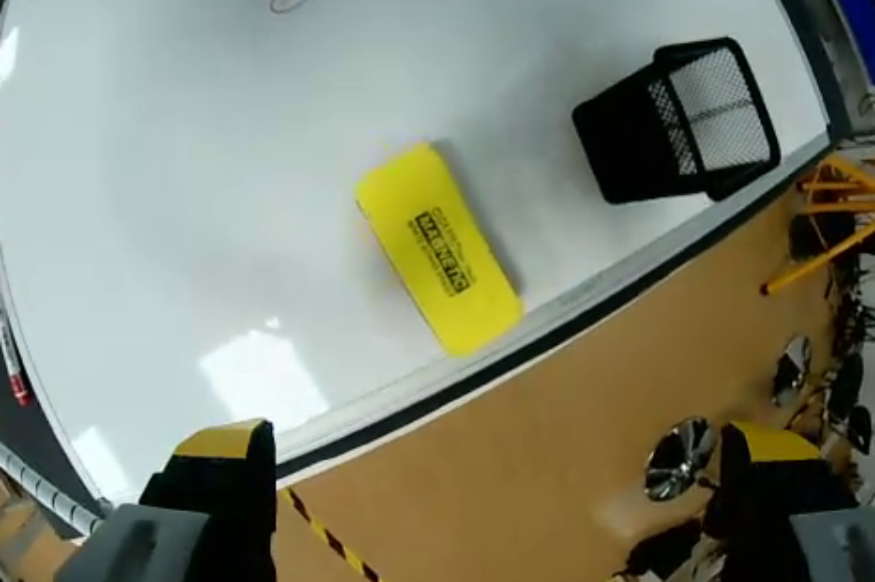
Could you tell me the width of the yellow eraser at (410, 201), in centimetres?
roughly 4.8 cm

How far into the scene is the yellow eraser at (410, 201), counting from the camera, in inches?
I'd say 7.8 in.

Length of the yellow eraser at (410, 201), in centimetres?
Somewhere around 10.9 cm.

